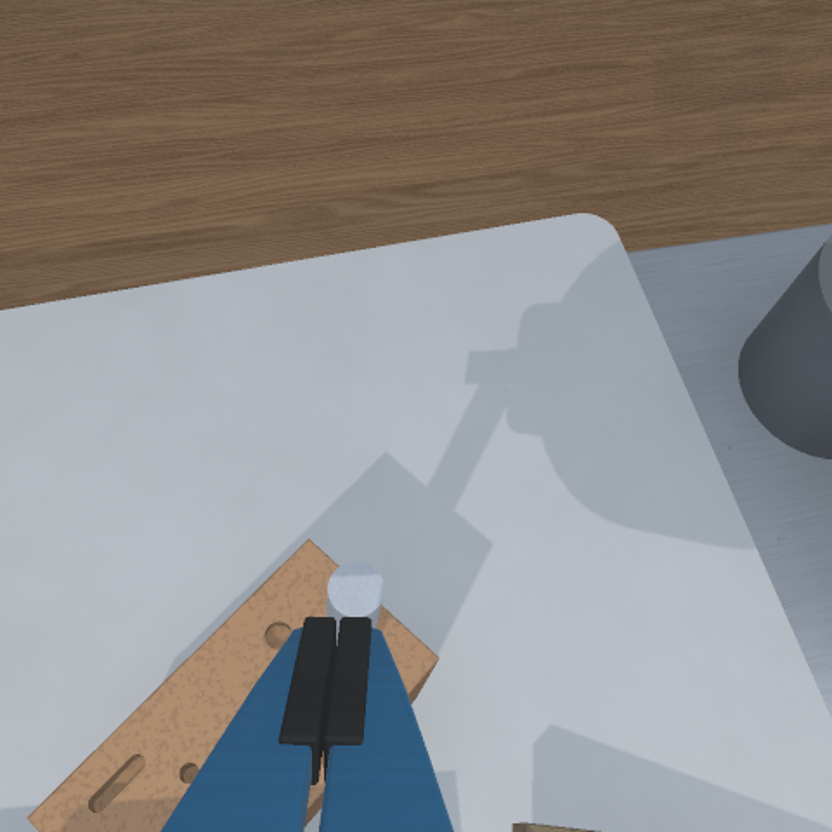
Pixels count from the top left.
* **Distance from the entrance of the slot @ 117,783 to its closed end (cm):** 0.6
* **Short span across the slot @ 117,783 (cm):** 0.4
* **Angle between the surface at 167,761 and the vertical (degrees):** 90
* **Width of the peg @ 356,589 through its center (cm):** 1.1
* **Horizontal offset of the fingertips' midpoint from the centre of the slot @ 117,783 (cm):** 5.2
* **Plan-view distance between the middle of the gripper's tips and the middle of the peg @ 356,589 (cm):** 1.7
